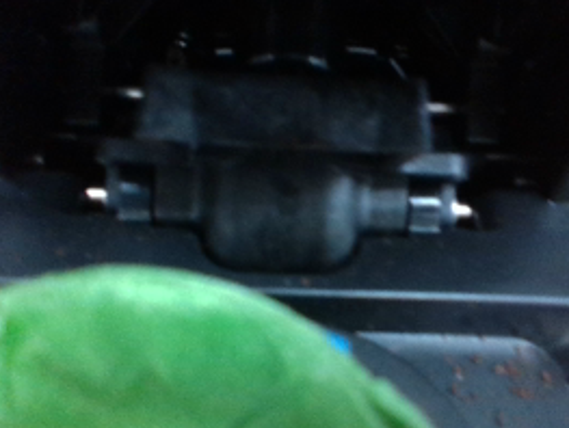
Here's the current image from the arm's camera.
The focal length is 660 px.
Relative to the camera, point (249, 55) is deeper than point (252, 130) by thirty-one millimetres.
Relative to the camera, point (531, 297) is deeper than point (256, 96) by twenty-one millimetres.
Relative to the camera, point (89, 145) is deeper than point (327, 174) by twenty-one millimetres.
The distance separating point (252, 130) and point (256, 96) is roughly four millimetres.
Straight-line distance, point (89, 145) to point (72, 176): eleven millimetres.
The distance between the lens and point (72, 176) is one hundred four millimetres.
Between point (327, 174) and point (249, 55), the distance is twenty-three millimetres.
